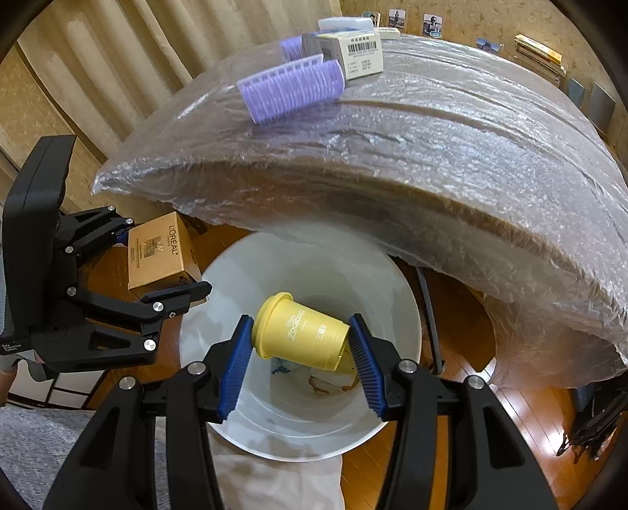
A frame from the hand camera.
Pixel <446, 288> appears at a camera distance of 88 centimeters.
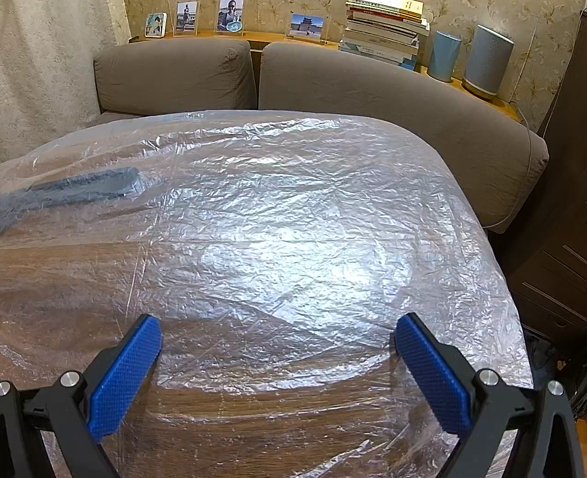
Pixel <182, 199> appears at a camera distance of 15 centimeters.
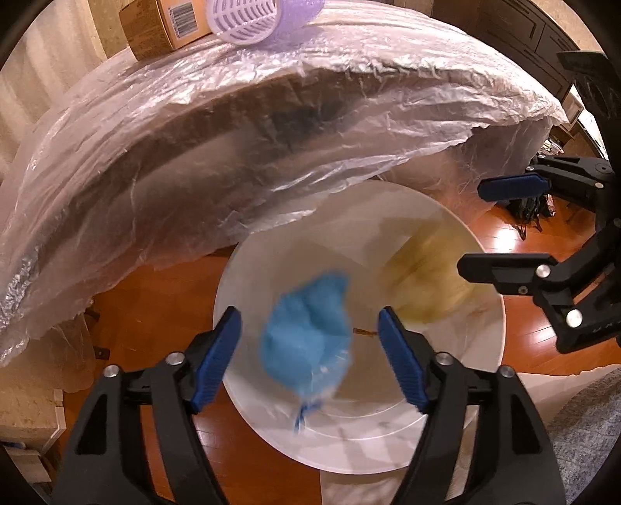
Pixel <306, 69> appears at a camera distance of 6 centimeters.
